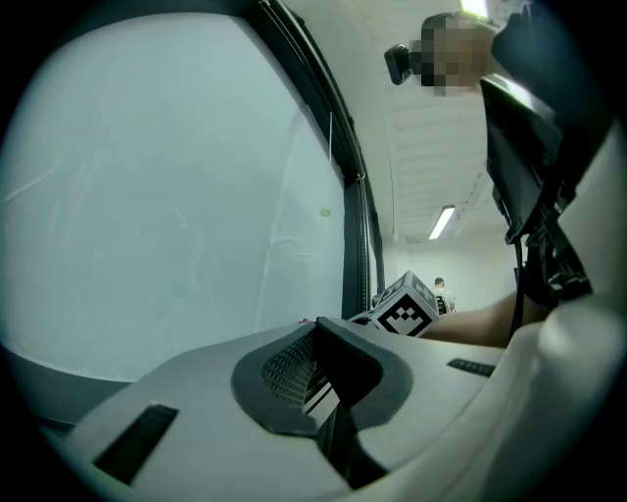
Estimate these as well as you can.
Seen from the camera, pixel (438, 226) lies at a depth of 94.1 inches.
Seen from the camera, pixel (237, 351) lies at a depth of 2.5 inches.
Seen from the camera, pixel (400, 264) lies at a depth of 104.8 inches.
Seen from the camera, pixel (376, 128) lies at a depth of 47.0 inches.
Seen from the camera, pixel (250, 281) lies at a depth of 7.1 inches.
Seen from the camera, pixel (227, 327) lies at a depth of 5.5 inches.
